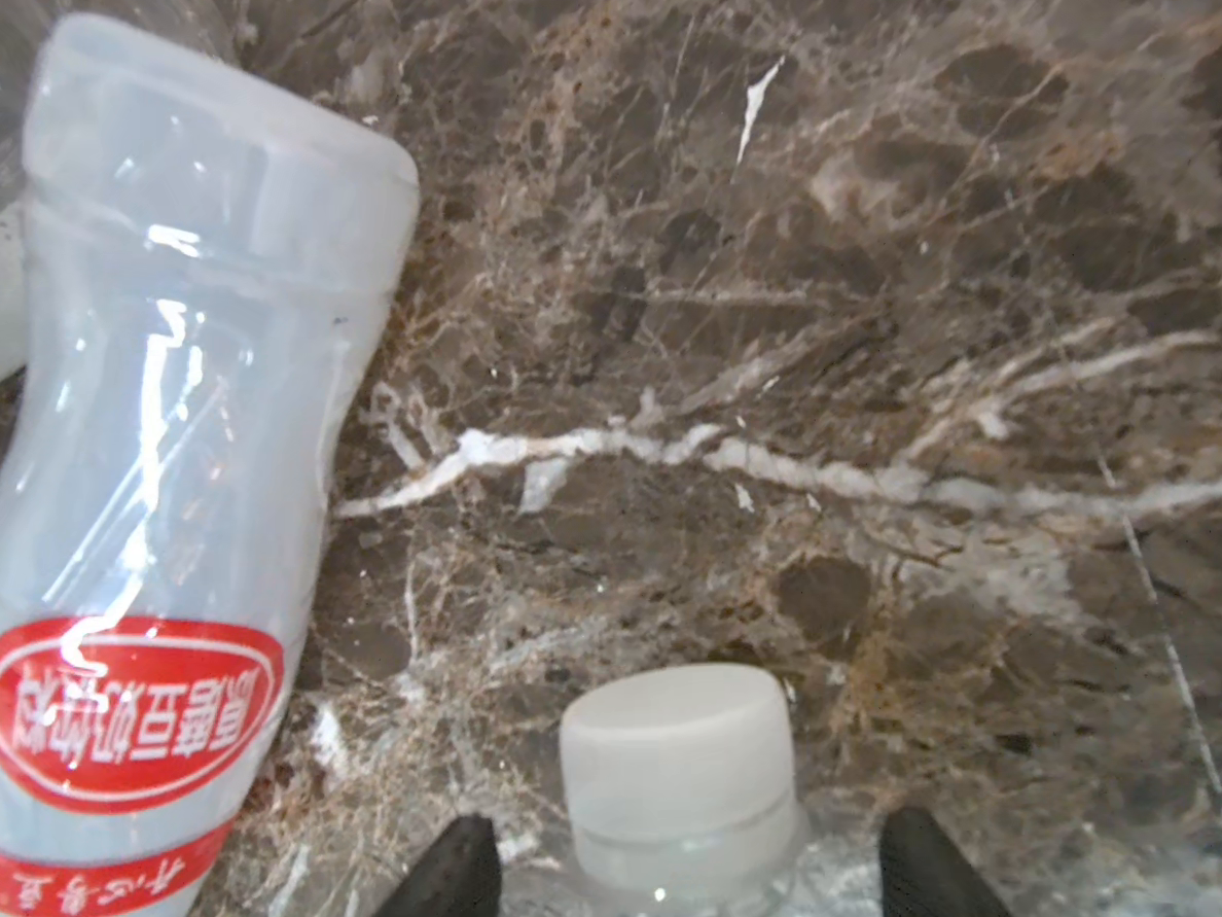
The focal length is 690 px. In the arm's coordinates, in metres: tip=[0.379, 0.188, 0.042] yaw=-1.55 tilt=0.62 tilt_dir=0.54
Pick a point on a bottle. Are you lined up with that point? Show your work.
Bottle: at (221, 213)
Spot straight below the gripper: (747, 770)
Error right in the image ≈ -0.065 m
Error up in the image ≈ 0.082 m
Image right, in the arm's axes = (cos(yaw), sin(yaw)) = (cos(-1.55), sin(-1.55)) = (0.021, -1.000)
Image up, in the arm's axes = (-sin(yaw), cos(yaw)) = (1.000, 0.021)
Move = error right · image right + error up · image up = -0.065 · (0.021, -1.000) + 0.082 · (1.000, 0.021) = (0.081, 0.067) m
Target = tip + move = (0.379, 0.188) + (0.081, 0.067) = (0.460, 0.255) m
Distance to move = √(0.081² + 0.067²) = 0.105 m
Lined up (within 0.02 m)? 0.105 ≥ 0.02, so no
